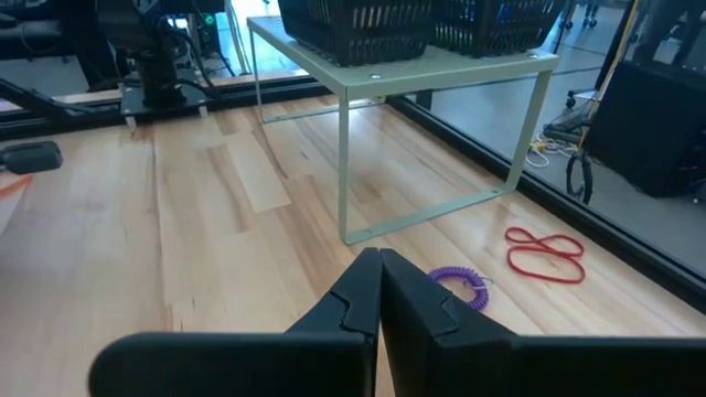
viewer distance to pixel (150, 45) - 0.505 m
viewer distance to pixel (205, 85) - 0.643 m
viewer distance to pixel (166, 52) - 0.533 m
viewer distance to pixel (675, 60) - 2.176 m
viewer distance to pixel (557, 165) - 2.161 m
